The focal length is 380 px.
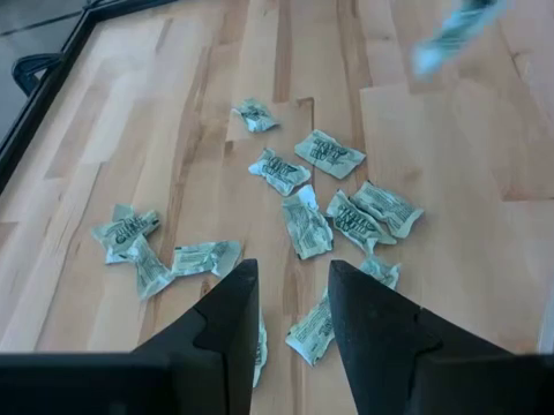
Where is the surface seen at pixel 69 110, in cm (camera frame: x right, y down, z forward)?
(-26.9, -12.6, 47.1)

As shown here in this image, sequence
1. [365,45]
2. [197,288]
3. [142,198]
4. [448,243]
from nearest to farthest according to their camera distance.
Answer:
[448,243] → [197,288] → [142,198] → [365,45]

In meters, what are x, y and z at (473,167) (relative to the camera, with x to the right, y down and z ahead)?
(0.147, -0.030, 0.285)

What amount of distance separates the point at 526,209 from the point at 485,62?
15.7 cm

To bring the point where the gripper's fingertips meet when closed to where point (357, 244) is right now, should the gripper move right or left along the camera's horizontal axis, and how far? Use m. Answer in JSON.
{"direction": "right", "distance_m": 0.052}

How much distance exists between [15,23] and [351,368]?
3.77m

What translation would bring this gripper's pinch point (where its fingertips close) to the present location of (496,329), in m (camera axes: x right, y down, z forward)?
(0.122, 0.051, 0.111)

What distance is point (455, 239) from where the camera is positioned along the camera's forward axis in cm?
25.7

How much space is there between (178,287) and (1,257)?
20.5 cm

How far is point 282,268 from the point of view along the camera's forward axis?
27.5 cm

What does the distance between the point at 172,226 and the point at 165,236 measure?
0.036 feet

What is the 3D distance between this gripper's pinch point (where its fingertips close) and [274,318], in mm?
156

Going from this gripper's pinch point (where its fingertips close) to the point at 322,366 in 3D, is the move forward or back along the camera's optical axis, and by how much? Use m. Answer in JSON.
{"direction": "forward", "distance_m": 0.121}

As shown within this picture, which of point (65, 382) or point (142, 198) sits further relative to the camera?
point (142, 198)

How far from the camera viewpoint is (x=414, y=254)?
0.26m

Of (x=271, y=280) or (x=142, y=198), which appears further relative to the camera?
(x=142, y=198)

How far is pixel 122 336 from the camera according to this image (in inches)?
10.81

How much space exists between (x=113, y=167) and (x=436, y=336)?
0.38 meters

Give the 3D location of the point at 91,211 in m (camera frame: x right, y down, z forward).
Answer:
(-0.182, 0.004, 0.357)

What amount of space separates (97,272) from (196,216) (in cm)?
9.8

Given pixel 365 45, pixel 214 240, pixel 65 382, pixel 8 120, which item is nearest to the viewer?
pixel 65 382

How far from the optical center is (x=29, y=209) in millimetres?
382

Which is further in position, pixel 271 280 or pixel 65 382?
pixel 271 280

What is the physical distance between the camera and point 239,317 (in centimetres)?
7.0

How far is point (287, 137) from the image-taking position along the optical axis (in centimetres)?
34.8

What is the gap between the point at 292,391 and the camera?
0.744 ft

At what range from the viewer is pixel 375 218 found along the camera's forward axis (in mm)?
278
